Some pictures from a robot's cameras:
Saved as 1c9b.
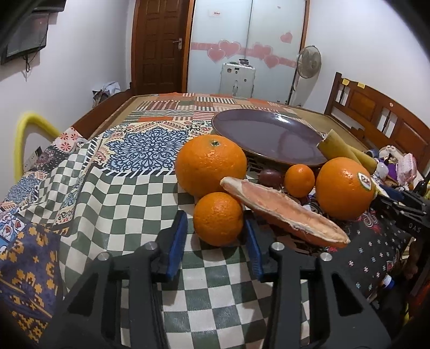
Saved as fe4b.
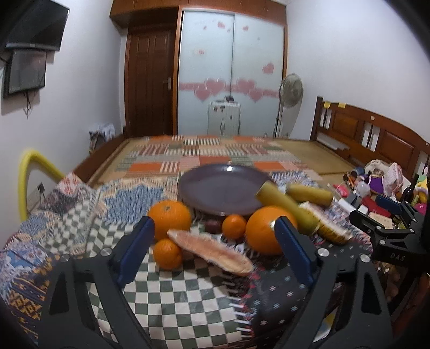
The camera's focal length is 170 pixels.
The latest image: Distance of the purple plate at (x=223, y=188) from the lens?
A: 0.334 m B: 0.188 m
A: 0.334 m
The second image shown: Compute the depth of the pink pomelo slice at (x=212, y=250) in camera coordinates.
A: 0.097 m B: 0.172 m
B: 0.172 m
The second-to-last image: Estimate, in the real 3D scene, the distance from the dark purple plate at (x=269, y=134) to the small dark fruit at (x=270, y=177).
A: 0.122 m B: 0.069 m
A: 0.122 m
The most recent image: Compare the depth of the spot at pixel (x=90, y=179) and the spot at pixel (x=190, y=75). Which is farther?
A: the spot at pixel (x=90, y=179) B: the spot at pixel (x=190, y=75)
B: the spot at pixel (x=190, y=75)
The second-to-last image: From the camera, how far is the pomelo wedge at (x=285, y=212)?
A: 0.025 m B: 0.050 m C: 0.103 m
C: 0.103 m
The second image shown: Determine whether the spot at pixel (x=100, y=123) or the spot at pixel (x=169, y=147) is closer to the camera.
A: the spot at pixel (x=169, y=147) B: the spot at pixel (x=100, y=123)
A: the spot at pixel (x=169, y=147)
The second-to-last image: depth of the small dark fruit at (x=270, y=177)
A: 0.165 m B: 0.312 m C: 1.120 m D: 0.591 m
A: 0.165 m
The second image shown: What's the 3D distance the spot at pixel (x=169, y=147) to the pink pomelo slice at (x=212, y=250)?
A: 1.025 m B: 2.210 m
A: 1.025 m
